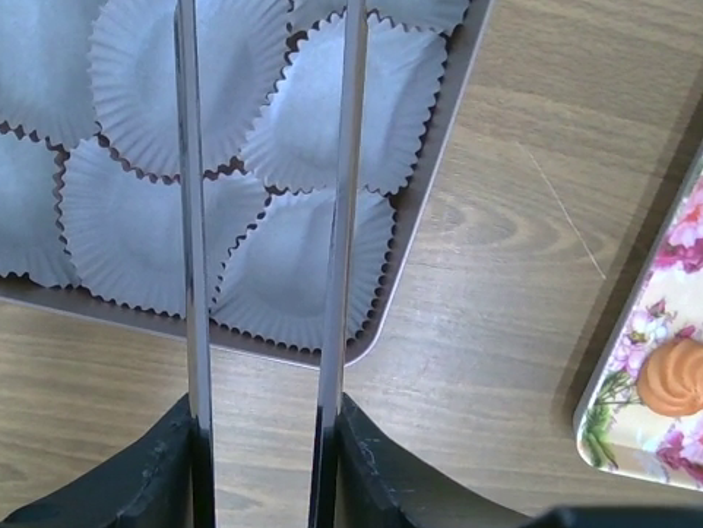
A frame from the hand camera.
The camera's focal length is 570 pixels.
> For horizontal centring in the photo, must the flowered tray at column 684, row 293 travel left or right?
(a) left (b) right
(a) left
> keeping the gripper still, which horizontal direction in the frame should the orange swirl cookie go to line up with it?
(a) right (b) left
(b) left
